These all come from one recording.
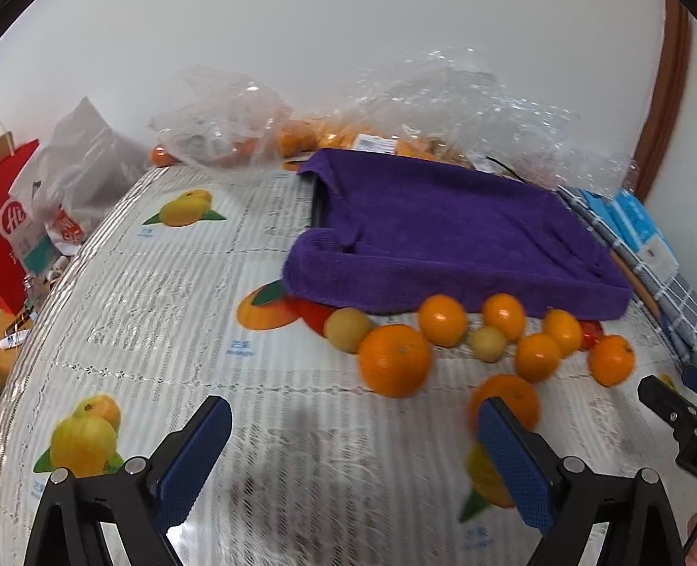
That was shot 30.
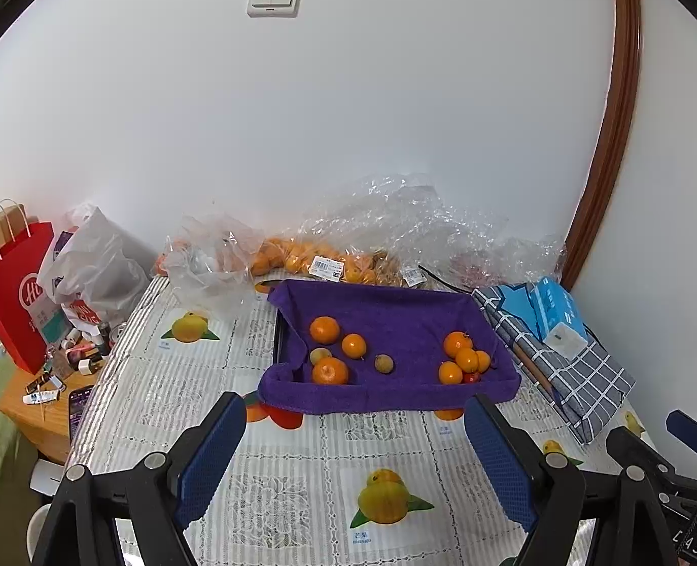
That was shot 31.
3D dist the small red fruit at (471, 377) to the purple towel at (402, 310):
17 cm.
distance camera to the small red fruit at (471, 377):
38 cm.
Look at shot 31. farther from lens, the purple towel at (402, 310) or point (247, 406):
The purple towel at (402, 310).
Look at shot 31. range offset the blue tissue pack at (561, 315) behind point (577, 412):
11 cm.
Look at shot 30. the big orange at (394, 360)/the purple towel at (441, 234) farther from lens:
The purple towel.
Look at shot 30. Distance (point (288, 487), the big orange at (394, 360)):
8 cm.
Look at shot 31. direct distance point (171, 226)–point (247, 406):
45 cm.
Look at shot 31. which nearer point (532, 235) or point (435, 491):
Point (435, 491).
